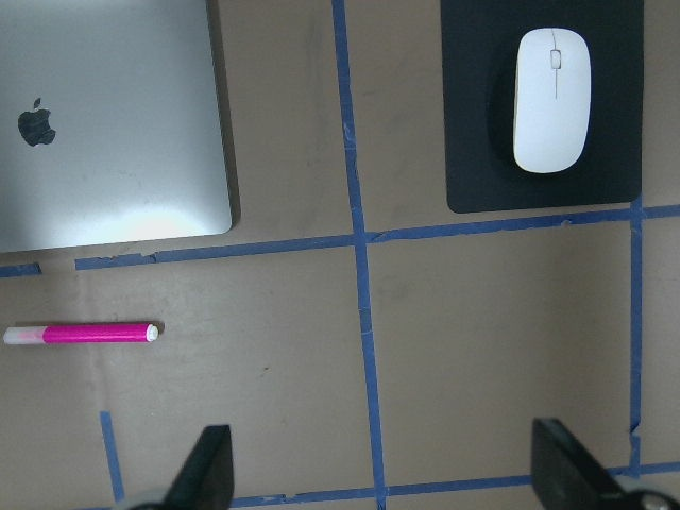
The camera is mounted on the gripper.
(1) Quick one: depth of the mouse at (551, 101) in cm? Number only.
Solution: 38.6
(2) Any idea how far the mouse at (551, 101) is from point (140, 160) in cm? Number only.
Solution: 33.5
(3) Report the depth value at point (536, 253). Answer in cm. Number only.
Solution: 42.9
